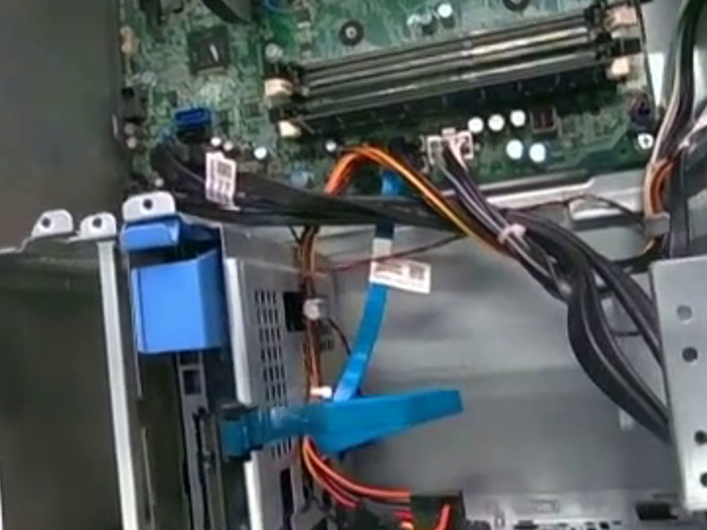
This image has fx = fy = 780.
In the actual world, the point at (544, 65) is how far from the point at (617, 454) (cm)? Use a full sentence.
Measured point to point, the point at (544, 65) and the point at (617, 454) are 17.3 centimetres apart.
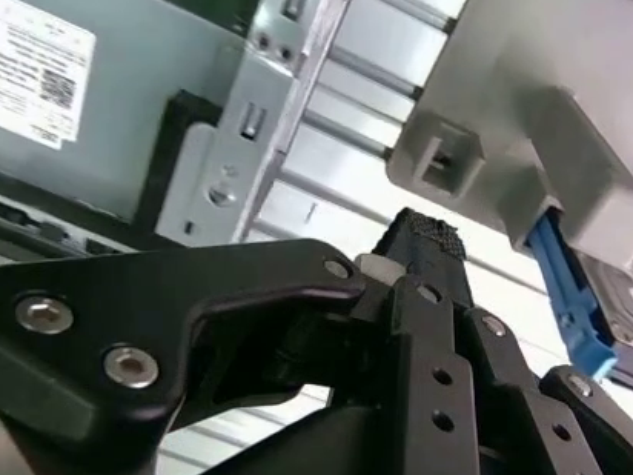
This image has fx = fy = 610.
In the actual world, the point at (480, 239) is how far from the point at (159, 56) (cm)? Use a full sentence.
Measured point to point, the point at (480, 239) and the point at (159, 56) are 24.8 centimetres apart.
